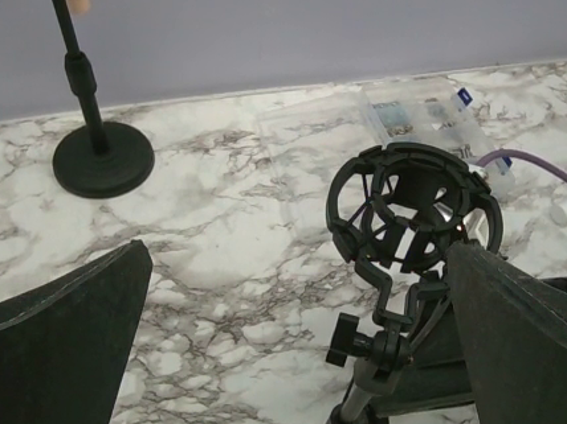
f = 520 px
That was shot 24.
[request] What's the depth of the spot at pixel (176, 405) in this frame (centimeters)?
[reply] It's roughly 46 cm from the lens.
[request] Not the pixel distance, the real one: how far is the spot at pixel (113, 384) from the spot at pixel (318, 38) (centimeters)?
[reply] Looks like 62 cm.
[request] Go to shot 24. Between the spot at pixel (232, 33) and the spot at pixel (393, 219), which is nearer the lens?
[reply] Should be the spot at pixel (393, 219).
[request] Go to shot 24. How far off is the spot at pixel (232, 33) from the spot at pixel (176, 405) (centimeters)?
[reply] I get 43 cm.
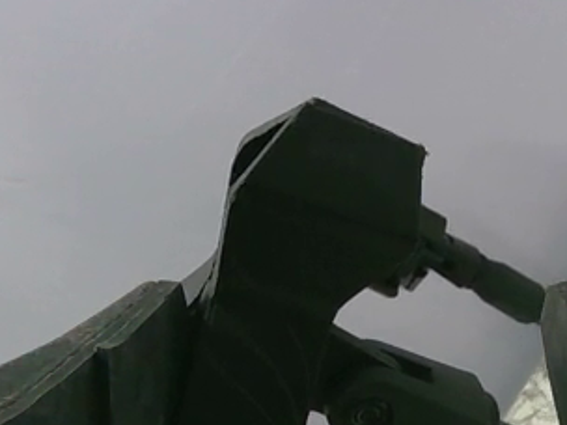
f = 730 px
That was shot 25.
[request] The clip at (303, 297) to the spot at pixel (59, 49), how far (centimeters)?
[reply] Best guess: 41 cm.
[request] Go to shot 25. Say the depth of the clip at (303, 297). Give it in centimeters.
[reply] Looks like 14 cm.
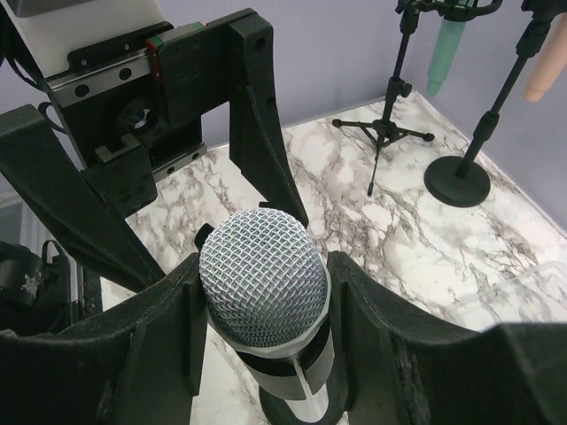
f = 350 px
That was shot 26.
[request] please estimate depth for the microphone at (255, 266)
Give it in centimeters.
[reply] Close to 11 cm.
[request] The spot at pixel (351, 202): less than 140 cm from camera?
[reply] Yes
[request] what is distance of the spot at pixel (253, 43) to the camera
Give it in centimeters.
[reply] 17 cm from the camera.
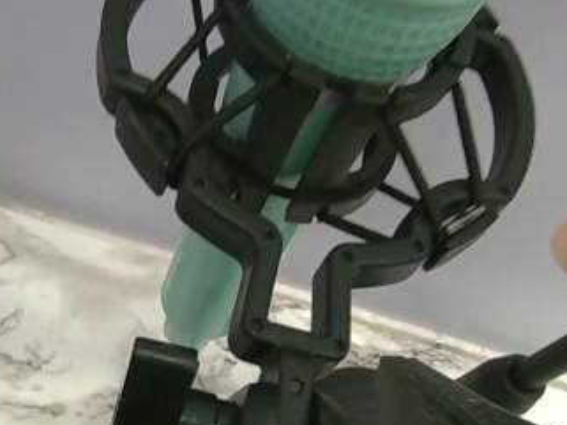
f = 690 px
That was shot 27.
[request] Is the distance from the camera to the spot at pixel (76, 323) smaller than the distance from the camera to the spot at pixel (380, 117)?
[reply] No
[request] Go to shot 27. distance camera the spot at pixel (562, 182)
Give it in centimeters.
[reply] It's about 33 cm away.
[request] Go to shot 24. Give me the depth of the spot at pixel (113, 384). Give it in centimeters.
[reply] It's roughly 13 cm from the lens.
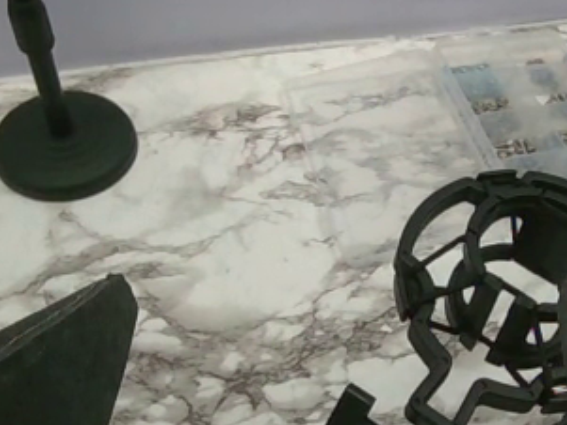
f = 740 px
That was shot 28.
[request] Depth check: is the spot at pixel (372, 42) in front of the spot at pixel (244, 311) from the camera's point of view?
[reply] No
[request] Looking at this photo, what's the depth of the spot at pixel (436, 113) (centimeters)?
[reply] 67 cm, roughly.
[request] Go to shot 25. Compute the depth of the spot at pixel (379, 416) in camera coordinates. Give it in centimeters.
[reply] Roughly 16 cm from the viewpoint.
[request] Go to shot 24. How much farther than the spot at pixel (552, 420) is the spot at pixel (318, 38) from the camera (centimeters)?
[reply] The spot at pixel (318, 38) is farther by 59 cm.
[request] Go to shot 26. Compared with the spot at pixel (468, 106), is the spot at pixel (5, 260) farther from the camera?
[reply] No
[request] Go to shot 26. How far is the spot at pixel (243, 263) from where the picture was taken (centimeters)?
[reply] Somewhere near 11 cm.
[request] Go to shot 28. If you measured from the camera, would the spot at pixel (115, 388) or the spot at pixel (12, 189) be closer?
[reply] Closer: the spot at pixel (115, 388)
